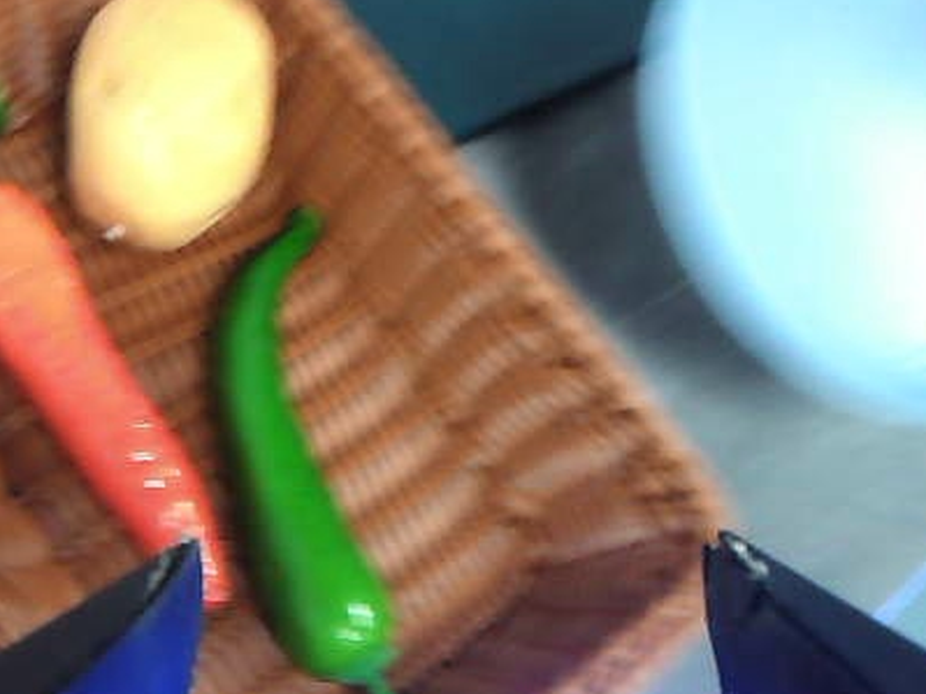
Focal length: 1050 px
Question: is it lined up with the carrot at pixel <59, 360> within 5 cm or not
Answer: No.

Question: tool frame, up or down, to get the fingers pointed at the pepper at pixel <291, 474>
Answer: You'd move down.

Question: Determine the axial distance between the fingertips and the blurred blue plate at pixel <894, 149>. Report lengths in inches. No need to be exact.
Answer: Still 11 in.

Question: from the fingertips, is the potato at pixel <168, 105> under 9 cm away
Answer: No.

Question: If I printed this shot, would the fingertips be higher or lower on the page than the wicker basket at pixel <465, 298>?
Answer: In the shot, the fingertips appear lower than the wicker basket at pixel <465, 298>.

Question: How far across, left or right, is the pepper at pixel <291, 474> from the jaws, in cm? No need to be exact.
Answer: 5 cm to the left, approximately.

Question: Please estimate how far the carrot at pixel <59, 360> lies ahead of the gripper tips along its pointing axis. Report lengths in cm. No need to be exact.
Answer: Close to 16 cm.

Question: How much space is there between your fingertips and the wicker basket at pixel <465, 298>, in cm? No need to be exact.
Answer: 22 cm, roughly.

